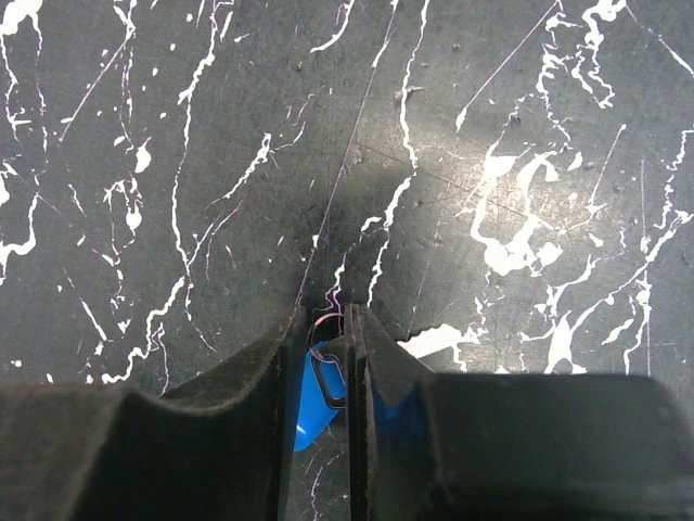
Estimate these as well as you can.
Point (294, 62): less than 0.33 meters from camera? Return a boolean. true
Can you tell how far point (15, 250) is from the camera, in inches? Roughly 6.5 inches.
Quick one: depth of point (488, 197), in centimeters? The camera is 14.2 centimeters from point (488, 197).
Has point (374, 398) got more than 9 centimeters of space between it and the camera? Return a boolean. false
